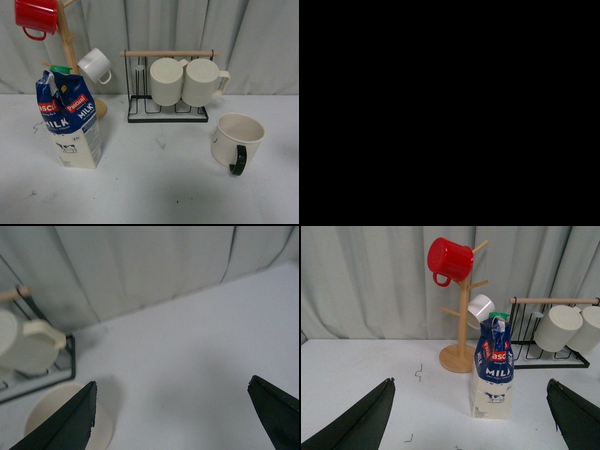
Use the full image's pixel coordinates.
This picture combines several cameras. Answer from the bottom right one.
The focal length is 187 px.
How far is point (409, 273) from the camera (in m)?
0.487
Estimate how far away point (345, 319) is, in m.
0.563
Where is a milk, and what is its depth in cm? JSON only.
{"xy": [493, 375], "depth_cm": 29.5}
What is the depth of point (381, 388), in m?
0.087
